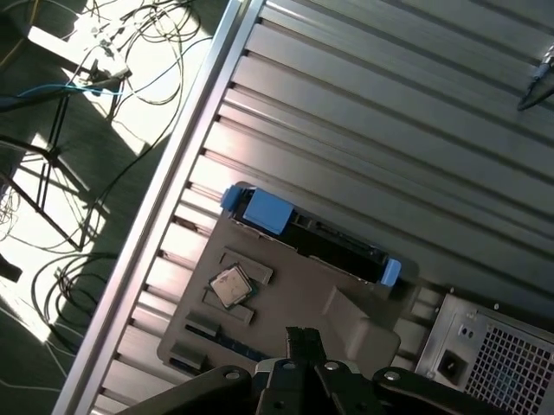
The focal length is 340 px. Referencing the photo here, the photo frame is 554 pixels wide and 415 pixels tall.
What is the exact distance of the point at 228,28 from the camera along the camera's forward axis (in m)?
0.377

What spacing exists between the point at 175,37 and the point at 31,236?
875 mm

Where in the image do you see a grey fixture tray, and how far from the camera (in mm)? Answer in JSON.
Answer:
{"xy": [286, 302], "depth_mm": 361}

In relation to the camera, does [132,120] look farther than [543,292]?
Yes

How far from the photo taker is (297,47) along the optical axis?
37.8 centimetres

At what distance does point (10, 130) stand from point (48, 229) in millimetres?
374

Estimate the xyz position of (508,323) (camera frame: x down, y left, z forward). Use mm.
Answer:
(93, -193, 282)

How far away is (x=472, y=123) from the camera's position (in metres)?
0.379

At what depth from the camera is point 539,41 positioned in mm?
384

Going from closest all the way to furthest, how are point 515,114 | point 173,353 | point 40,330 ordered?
point 173,353
point 515,114
point 40,330

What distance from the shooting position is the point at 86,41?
119.3 cm

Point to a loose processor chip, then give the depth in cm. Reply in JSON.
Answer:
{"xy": [229, 285], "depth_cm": 34.9}

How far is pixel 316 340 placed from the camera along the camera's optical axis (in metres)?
0.142

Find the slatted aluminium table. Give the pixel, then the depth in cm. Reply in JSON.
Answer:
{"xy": [389, 103], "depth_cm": 37.8}

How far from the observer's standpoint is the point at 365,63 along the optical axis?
1.244 feet

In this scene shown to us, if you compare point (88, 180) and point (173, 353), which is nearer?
point (173, 353)

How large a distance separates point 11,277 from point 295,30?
1.323 m

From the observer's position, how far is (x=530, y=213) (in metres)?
0.380

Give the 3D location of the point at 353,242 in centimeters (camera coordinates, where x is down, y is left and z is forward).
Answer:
(1.9, -4.9, 21.9)

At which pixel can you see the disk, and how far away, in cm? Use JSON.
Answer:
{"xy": [317, 240], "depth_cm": 21.6}

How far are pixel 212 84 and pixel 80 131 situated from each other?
1.051 m
